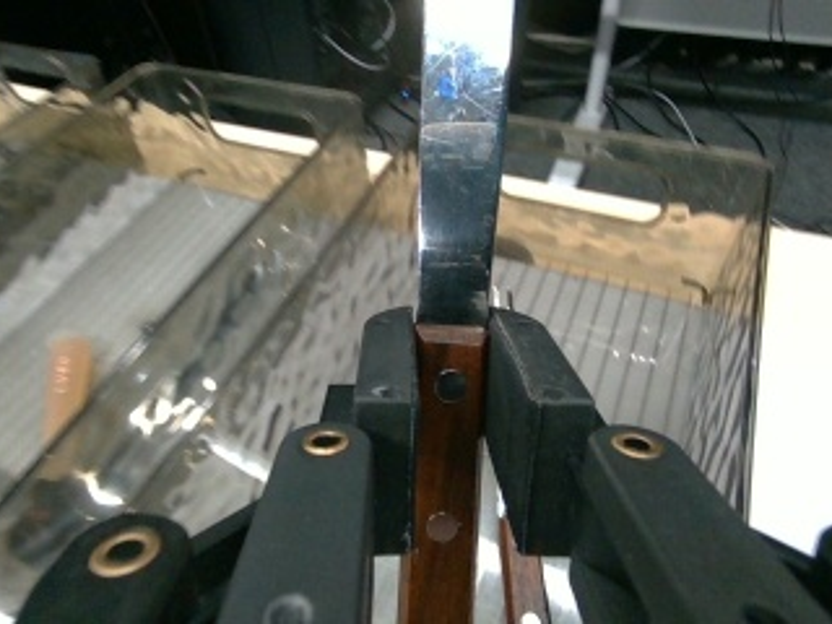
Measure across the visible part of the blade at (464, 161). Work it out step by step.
Actual span ≈ 1.1 cm
Edges: (421, 160), (499, 163)
Apparent span = √((499 - 421)² + (163 - 160)²) = 78 px
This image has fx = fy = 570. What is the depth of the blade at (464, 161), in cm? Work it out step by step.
Distance from the camera = focal length · actual span / apparent span = 570 · 1.1 / 78 = 8.0 cm
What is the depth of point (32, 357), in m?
0.30
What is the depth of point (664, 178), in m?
0.26
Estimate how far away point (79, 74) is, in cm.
36.0
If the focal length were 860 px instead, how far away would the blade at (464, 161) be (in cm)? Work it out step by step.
Distance from the camera = focal length · actual span / apparent span = 860 · 1.1 / 78 = 12.1 cm
